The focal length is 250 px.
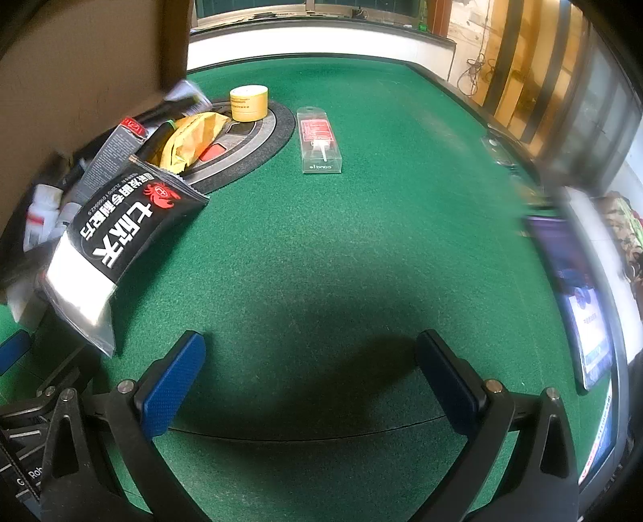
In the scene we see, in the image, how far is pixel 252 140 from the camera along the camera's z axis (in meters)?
0.206

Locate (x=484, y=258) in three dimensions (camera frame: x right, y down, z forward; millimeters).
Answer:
(125, -4, 145)

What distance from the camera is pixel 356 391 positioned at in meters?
0.106

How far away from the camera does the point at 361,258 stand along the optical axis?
0.143m

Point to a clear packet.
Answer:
(319, 139)

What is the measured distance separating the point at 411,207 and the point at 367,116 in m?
0.146

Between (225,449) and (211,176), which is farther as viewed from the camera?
(211,176)

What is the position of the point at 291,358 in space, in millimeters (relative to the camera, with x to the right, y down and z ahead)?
(-9, 45, 114)

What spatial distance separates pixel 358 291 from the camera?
132 millimetres

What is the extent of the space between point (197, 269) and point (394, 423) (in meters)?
0.137

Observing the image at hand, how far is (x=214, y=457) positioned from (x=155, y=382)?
0.185 ft

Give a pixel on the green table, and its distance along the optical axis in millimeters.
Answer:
(361,241), 149 millimeters

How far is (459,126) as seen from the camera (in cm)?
25.1

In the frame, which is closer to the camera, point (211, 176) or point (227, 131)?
point (211, 176)

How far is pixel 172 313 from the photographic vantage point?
0.123m

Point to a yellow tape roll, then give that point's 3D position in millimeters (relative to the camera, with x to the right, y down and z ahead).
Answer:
[248,102], at (-60, -162, 205)

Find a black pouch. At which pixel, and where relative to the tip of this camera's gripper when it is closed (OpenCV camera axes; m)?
[128,217], offset (-0.111, -0.065, -0.010)

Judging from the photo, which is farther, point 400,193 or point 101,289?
point 400,193

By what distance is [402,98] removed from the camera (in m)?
0.285

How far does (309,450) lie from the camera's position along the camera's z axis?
0.297 ft

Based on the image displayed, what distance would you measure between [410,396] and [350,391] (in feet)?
0.102
